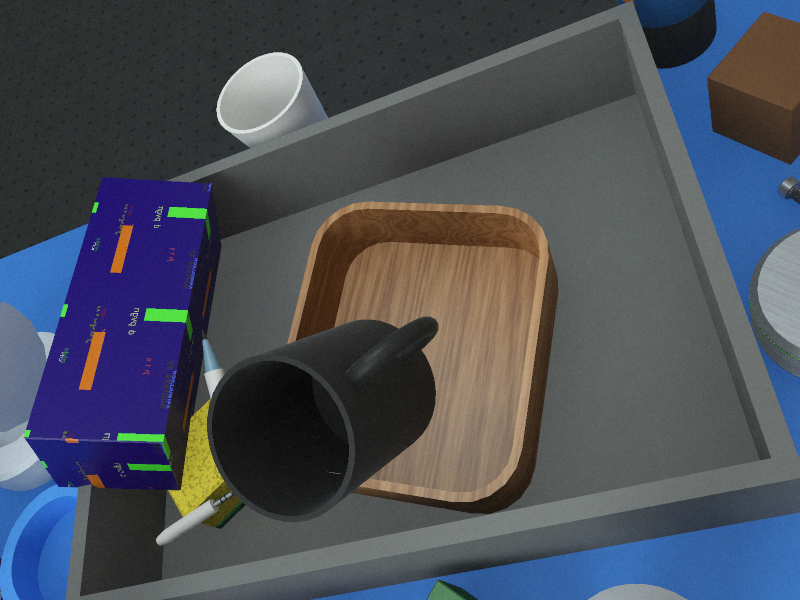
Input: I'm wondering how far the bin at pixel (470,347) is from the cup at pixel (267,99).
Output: Estimated: 276 millimetres.
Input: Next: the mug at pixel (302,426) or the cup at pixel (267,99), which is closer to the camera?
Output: Looks like the mug.
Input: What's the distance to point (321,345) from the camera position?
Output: 378 millimetres, roughly.
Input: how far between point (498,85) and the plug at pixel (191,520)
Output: Best guess: 341 millimetres.
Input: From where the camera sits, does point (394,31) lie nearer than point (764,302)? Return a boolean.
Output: false
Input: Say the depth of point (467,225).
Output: Around 470 millimetres.
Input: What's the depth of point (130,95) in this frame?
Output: Close to 1890 millimetres.
